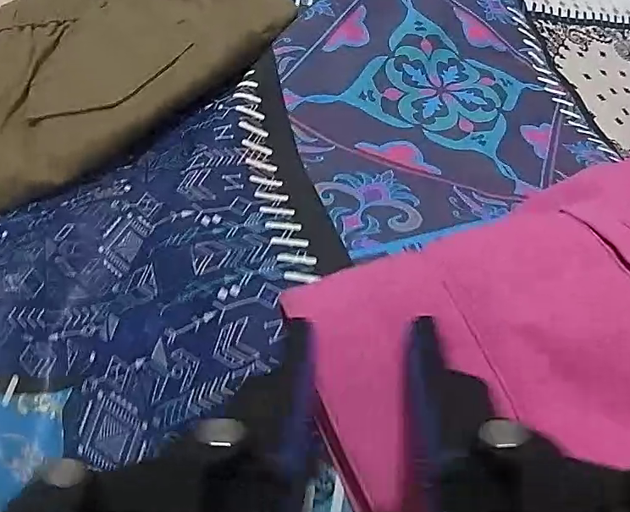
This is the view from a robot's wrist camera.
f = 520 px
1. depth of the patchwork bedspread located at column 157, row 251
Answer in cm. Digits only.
20.6
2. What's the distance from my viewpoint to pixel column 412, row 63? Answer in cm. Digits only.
28.1
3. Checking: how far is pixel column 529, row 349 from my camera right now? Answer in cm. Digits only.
15.3
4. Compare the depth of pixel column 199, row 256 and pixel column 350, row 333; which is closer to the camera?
pixel column 350, row 333
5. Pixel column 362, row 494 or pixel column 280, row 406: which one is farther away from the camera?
pixel column 362, row 494
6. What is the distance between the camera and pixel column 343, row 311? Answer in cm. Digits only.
15.9
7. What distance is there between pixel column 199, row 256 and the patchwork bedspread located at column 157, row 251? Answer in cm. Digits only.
2.0
